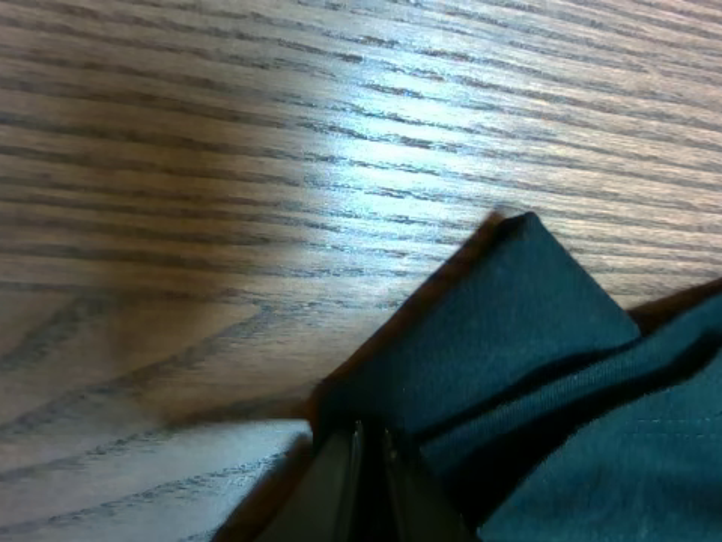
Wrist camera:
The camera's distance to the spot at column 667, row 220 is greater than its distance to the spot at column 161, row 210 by 2.2 centimetres.
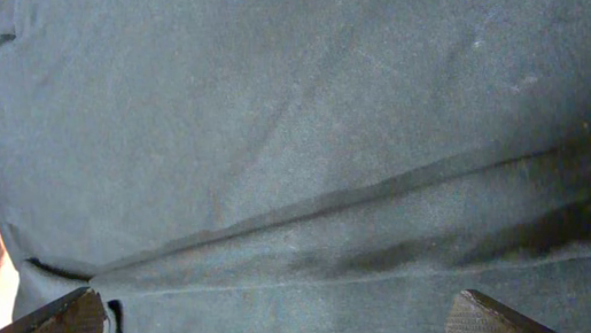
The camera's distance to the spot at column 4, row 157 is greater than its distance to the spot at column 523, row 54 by 26.3 centimetres.
